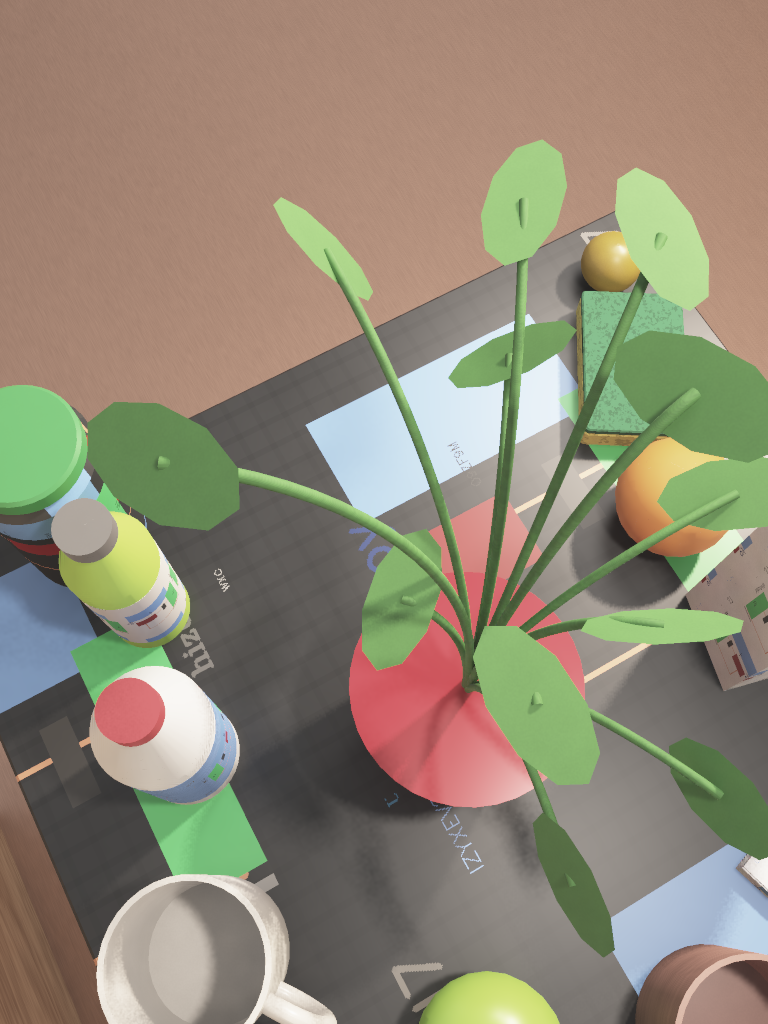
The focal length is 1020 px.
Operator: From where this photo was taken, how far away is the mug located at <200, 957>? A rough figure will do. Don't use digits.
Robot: Fifty-eight centimetres.
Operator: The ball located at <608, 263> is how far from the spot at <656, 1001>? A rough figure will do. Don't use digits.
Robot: Forty-six centimetres.
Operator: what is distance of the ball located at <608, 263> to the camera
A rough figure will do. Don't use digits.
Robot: Seventy centimetres.
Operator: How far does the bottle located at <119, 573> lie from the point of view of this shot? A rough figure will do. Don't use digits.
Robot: Fifty-three centimetres.
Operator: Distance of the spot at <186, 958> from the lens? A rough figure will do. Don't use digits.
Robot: Fifty-eight centimetres.
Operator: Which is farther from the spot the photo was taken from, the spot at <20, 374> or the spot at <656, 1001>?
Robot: The spot at <20, 374>.
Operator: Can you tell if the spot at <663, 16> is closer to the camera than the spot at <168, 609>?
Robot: No.
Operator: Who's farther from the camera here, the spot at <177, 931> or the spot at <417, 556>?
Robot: The spot at <177, 931>.
